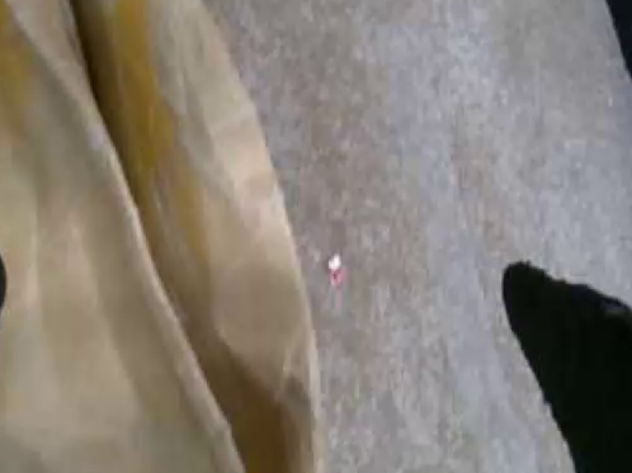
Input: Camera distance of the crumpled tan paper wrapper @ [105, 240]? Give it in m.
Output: about 0.153 meters
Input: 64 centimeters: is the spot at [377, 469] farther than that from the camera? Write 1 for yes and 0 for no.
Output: 0
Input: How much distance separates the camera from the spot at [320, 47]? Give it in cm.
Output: about 31.1 centimeters
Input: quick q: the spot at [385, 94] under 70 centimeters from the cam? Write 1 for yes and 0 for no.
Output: 1
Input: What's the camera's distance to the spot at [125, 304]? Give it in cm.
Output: about 15.2 centimeters
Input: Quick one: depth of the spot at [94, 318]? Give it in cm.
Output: about 15.3 centimeters
